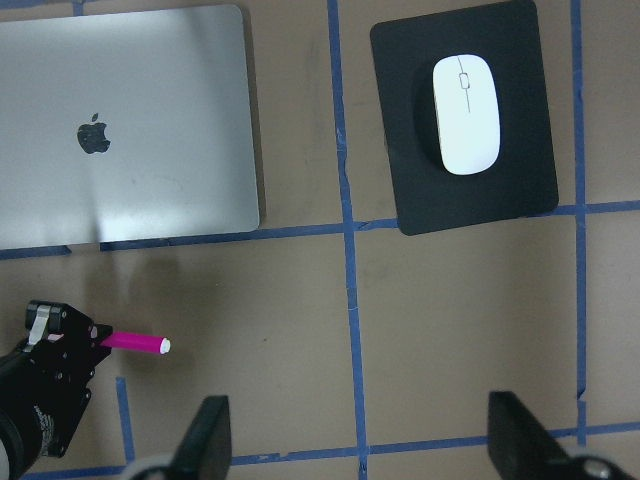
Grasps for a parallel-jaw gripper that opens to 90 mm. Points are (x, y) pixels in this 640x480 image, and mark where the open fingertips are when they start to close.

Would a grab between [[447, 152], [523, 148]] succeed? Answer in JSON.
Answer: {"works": false, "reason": "finger_hits_object"}

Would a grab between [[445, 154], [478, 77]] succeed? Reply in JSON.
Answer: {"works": false, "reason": "too_narrow"}

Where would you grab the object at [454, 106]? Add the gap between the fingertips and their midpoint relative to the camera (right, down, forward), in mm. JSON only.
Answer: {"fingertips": [[421, 122], [501, 110]], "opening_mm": 80, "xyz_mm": [137, -121, 455]}

